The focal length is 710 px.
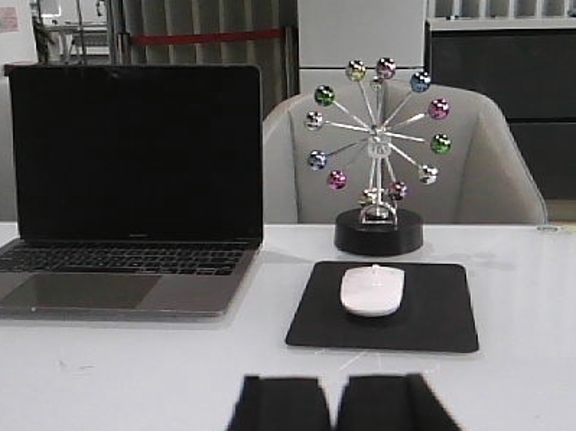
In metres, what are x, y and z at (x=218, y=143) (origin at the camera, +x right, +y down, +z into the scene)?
(-0.080, -0.083, 0.829)

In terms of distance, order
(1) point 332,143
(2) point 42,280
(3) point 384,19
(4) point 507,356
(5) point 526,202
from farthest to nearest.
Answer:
(3) point 384,19, (1) point 332,143, (5) point 526,202, (2) point 42,280, (4) point 507,356

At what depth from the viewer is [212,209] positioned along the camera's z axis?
84.0cm

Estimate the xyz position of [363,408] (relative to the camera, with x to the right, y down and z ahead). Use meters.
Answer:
(0.011, 0.029, 0.105)

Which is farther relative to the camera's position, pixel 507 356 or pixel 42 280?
pixel 42 280

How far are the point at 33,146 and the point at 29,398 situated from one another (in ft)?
1.339

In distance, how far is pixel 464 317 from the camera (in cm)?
62.8

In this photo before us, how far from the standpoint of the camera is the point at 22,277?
0.747 metres

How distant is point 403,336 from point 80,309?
0.979 feet

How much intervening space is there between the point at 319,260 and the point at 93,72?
0.340 meters

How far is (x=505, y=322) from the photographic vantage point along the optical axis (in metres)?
0.621

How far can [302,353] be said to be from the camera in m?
0.579

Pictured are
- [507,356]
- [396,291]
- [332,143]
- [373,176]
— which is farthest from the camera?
[332,143]

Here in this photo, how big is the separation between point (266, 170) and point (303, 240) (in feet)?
0.537

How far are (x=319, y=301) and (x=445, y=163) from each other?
41.4 centimetres

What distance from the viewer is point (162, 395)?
52.7cm

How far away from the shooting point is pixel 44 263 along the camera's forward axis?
2.585ft

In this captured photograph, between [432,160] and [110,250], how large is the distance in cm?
46.4

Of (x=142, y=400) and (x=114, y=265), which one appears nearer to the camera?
(x=142, y=400)

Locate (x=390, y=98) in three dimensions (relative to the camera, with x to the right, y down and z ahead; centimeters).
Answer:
(15.6, -17.7, 107.8)

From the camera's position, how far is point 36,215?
873 millimetres

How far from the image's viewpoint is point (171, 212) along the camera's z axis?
848 mm

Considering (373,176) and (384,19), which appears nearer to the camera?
(373,176)
